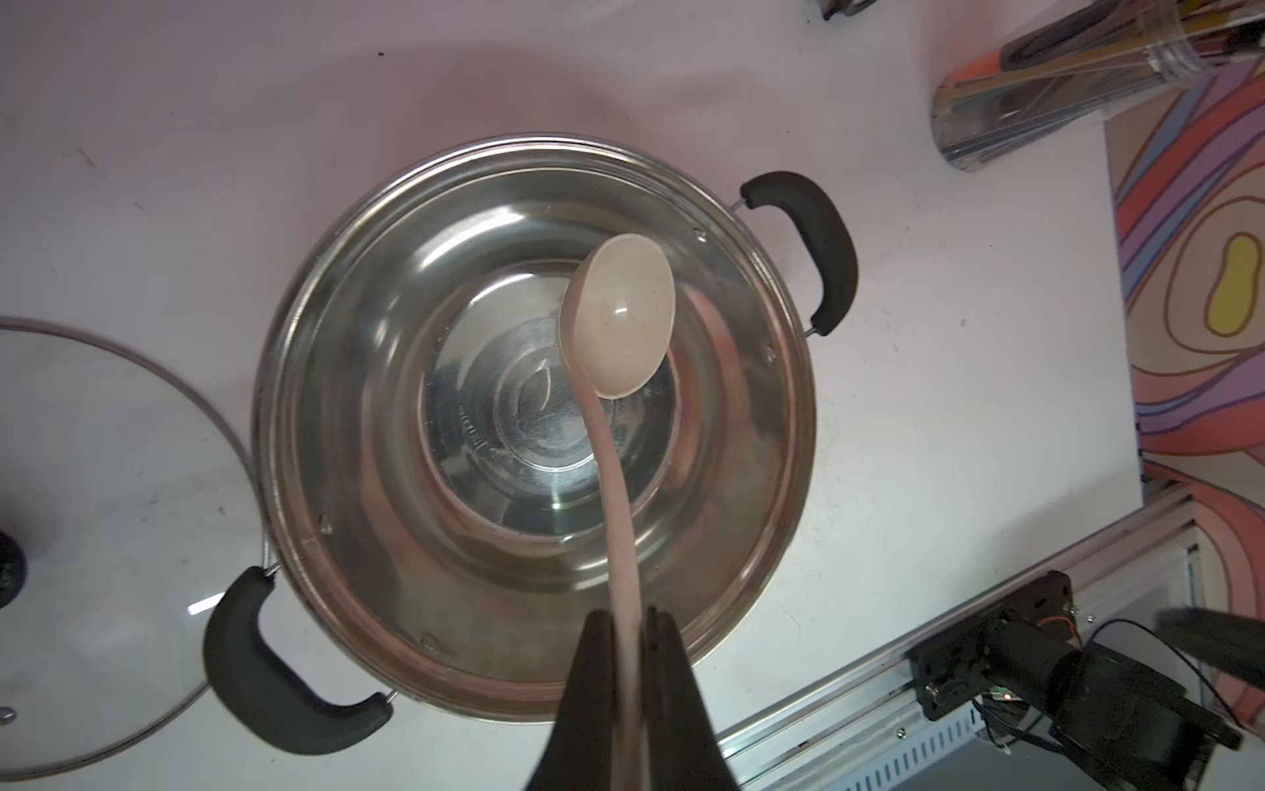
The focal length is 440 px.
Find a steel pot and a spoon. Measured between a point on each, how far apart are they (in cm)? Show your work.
Steel pot: at (428, 476), depth: about 29.1 cm
Spoon: at (617, 314), depth: about 26.9 cm
Offset across the image: about 15.8 cm
Depth offset = 29.1 - 26.9 = 2.2 cm
Straight-line distance = sqrt(offset across the image^2 + depth offset^2) = sqrt(15.8^2 + 2.2^2) = 16.0 cm
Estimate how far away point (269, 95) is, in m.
0.268
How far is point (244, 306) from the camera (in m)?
0.271
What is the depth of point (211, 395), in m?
0.269
